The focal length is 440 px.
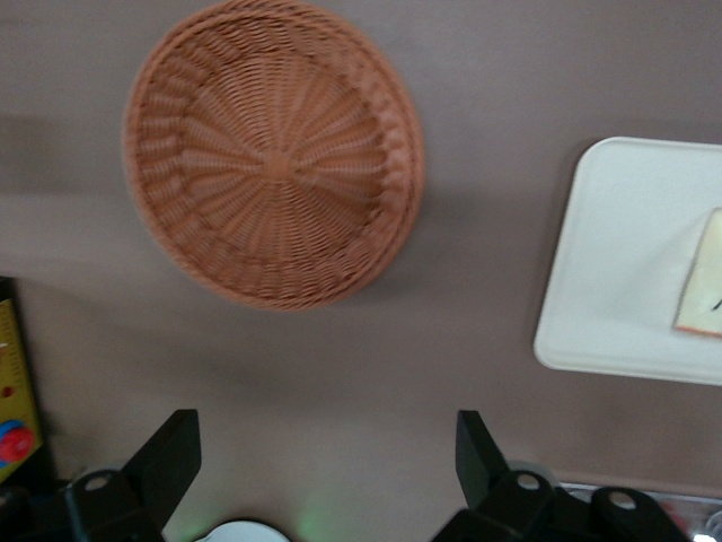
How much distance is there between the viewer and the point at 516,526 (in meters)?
0.086

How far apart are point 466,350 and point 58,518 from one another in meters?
0.479

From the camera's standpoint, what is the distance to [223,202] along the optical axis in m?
0.482

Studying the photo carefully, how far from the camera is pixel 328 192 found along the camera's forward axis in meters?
0.469

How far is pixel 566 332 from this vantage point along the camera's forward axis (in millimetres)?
514

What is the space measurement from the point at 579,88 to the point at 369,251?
0.260 metres

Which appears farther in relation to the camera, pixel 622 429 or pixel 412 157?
pixel 622 429

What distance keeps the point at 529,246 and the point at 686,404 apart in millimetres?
294

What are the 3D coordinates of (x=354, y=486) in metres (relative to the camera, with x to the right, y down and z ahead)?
(-0.013, 0.300, 0.625)

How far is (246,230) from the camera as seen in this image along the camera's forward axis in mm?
492

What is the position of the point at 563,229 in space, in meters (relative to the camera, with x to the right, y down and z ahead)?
(0.216, -0.051, 0.472)

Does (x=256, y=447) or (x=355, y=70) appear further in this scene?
(x=256, y=447)

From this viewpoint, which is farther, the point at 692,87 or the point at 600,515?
the point at 692,87

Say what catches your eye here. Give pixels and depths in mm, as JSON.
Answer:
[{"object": "whole basket", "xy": [272, 153], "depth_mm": 458}, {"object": "tray", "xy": [619, 248], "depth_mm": 475}, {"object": "sandwich", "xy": [702, 283], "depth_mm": 481}]

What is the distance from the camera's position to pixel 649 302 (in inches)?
19.43

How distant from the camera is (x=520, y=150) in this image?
449mm

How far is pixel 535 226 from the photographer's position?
475mm

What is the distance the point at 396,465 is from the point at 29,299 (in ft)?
1.739
